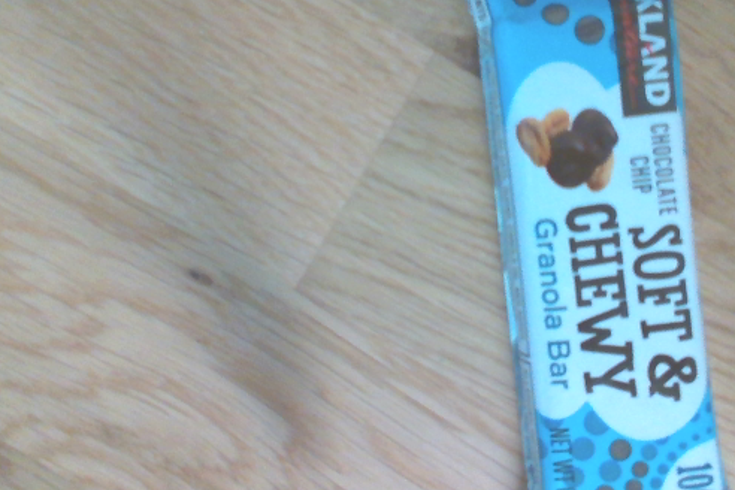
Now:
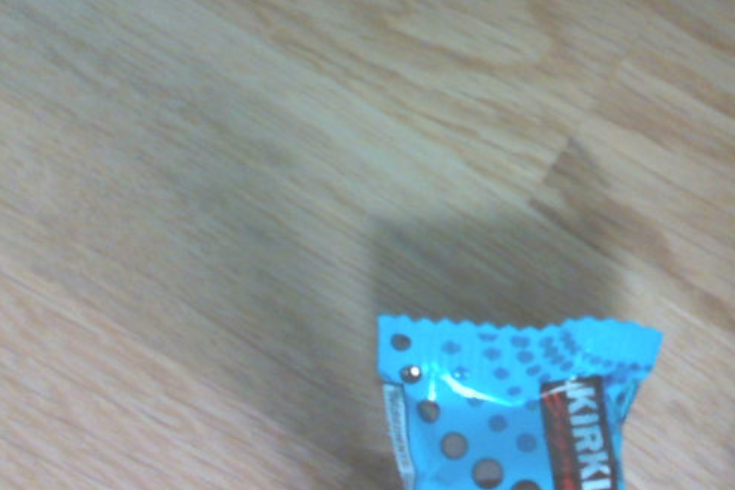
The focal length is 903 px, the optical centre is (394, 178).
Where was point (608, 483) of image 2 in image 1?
[661, 16]
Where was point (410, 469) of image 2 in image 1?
[487, 21]
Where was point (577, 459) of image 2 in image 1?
[633, 0]
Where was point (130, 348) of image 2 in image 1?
out of view
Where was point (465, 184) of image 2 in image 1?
out of view
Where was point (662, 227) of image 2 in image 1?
out of view
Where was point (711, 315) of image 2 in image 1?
out of view
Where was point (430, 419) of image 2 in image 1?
out of view
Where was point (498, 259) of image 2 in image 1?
out of view
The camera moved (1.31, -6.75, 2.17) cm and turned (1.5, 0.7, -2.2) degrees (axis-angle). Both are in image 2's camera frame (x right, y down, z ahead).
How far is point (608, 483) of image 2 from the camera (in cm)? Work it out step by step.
Same point in image 1: (661, 16)
Lens distortion: small
Corrected for the turn = (661, 16) rotated by (-1.5, -0.7, 2.2) degrees = (653, 51)
Parallax in y = 51 − 483 = -432 px
Pixels from centre = 51 − 178 = -127 px
Depth = (focal length × move down − pixels from centre × move ahead) ÷ parallax = (903 × (-6.75) − (-127) × 2.17) ÷ (-432) = (-6095.25 − (-275.59)) ÷ (-432) = -5819.66 ÷ (-432) = 13.5 cm
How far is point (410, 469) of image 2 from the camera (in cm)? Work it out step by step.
Same point in image 1: (487, 21)
Lens distortion: small
Corrected for the turn = (487, 21) rotated by (-1.5, -0.7, 2.2) degrees = (481, 49)
Parallax in y = 49 − 469 = -420 px
Pixels from centre = 49 − 178 = -129 px
Depth = (focal length × move down − pixels from centre × move ahead) ÷ parallax = (903 × (-6.75) − (-129) × 2.17) ÷ (-420) = (-6095.25 − (-279.93)) ÷ (-420) = -5815.32 ÷ (-420) = 13.8 cm
